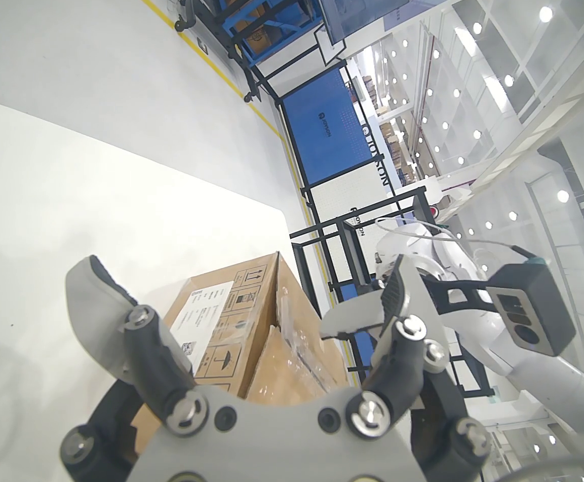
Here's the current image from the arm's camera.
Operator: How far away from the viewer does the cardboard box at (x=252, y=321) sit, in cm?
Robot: 23.9 cm
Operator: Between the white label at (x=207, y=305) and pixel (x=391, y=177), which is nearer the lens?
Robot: The white label at (x=207, y=305)
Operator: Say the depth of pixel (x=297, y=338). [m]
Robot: 0.280 m
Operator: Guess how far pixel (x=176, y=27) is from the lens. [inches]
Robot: 68.5 in
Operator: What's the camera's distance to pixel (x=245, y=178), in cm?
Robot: 202.0 cm
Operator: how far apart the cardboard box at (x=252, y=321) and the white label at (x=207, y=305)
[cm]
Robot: 8.7 cm
